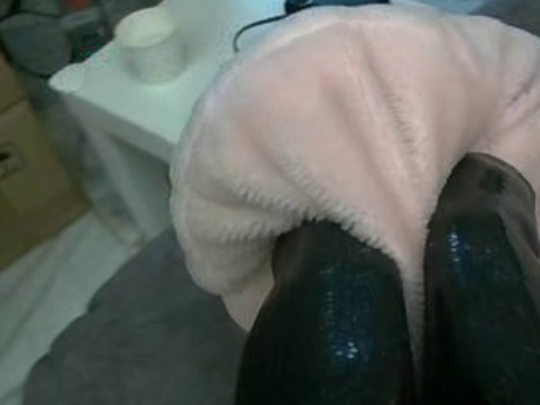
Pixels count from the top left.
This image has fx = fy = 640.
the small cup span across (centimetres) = 6
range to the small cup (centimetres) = 70
